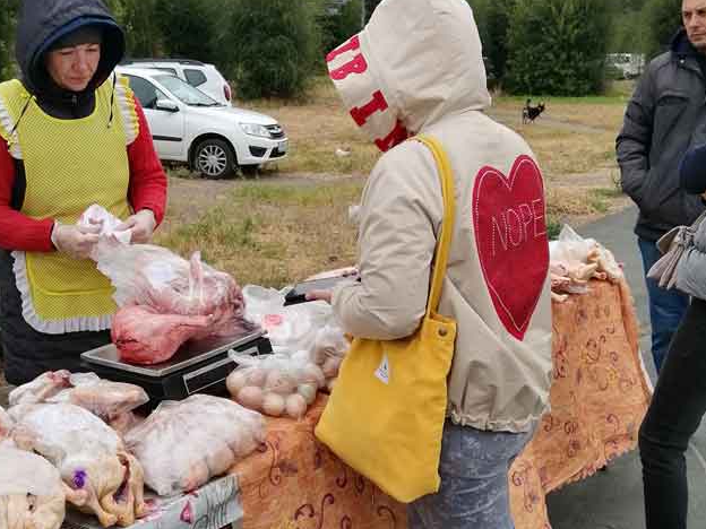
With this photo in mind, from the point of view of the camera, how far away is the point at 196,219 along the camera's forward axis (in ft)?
30.7

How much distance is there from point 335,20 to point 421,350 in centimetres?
3859

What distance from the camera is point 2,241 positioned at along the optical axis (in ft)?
8.04

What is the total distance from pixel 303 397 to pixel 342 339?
28 centimetres

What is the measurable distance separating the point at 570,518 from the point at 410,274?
7.19ft

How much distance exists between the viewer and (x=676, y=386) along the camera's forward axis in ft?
8.61

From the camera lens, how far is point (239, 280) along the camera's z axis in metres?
7.00

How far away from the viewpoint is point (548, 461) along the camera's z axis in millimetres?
3200

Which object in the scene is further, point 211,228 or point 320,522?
point 211,228

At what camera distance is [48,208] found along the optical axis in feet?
8.29

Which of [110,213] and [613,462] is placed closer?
[110,213]

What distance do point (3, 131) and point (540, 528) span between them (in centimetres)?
218

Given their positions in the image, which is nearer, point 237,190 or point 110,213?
point 110,213

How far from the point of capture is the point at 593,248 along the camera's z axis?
3.51 m

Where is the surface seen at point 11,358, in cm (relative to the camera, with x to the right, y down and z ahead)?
(-114, 32, 269)

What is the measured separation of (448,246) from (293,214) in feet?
26.6

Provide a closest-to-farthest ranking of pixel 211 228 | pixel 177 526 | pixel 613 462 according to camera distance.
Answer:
1. pixel 177 526
2. pixel 613 462
3. pixel 211 228

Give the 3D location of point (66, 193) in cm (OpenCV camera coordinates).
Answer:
(-90, -22, 252)

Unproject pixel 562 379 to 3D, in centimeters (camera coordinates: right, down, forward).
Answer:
(81, 45, 322)

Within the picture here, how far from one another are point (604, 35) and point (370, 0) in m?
24.6

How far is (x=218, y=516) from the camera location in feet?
6.28

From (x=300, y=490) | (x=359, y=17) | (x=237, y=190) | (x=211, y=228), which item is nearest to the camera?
(x=300, y=490)

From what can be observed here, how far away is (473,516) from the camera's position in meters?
2.10
